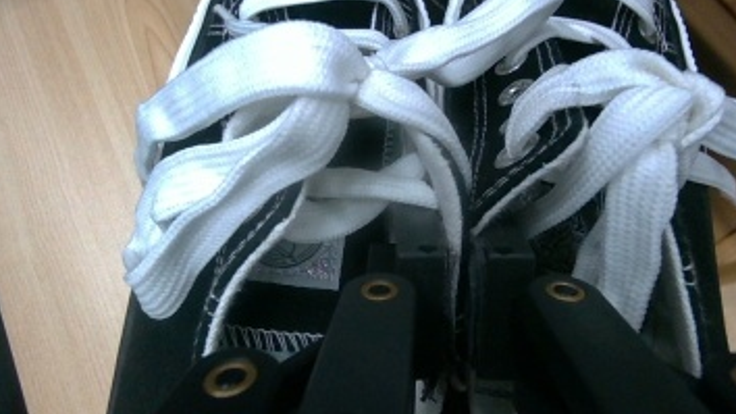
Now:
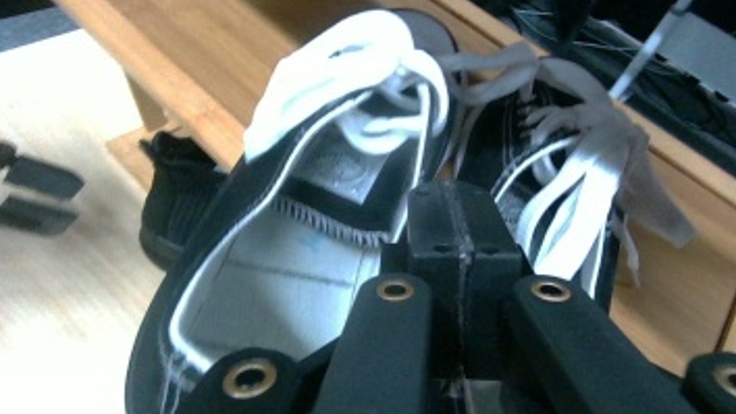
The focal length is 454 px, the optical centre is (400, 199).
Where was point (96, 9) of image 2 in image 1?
out of view
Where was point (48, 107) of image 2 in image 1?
out of view
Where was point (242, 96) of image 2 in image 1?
out of view
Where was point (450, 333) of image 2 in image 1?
on the gripper
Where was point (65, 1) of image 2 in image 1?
out of view
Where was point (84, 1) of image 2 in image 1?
out of view
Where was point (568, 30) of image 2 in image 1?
out of view
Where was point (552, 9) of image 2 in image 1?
out of view
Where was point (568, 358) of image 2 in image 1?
on the gripper
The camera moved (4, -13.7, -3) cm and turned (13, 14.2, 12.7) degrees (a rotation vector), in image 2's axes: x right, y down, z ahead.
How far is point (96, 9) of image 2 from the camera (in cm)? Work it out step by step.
In image 1: out of view, so can't triangulate
Estimated depth ≈ 26.1 cm
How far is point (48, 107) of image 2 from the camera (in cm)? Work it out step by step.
In image 1: out of view, so can't triangulate
Estimated depth ≈ 44.0 cm
